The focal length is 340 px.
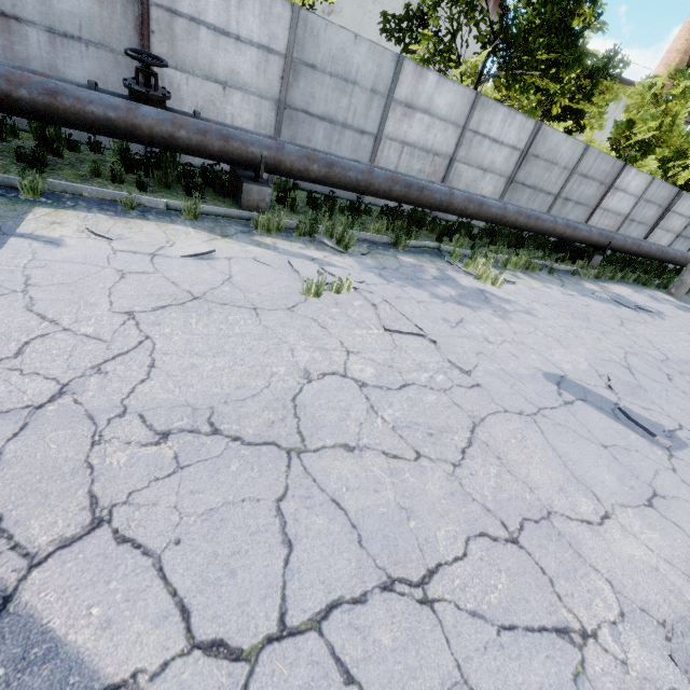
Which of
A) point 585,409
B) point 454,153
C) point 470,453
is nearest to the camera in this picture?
point 470,453

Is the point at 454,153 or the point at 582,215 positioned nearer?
the point at 454,153

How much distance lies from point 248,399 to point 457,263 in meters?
6.43

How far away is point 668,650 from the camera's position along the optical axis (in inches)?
76.5

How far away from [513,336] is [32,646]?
18.2 feet

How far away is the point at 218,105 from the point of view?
26.5ft

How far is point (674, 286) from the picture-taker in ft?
41.5

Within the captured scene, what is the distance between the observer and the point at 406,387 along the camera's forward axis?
337 cm

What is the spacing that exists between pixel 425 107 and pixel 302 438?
35.9 ft

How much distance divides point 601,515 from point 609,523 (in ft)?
0.22

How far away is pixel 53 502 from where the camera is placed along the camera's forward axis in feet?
5.67

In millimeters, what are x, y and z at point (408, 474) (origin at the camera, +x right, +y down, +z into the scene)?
(455, 937, 2488)

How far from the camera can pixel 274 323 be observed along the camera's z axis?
12.0 ft

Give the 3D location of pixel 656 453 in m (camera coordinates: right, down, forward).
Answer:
(3.27, 1.14, 3.63)

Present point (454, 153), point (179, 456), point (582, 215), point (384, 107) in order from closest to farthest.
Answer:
1. point (179, 456)
2. point (384, 107)
3. point (454, 153)
4. point (582, 215)

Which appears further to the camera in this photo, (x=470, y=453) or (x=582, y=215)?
(x=582, y=215)

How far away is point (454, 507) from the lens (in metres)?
2.37

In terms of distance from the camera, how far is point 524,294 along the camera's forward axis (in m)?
7.32

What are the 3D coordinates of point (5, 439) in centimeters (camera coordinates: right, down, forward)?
(-189, 52, 192)

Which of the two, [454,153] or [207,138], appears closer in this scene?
[207,138]

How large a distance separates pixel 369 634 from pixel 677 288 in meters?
16.6

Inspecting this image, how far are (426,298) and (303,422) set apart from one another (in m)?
3.61

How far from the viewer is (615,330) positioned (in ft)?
22.9
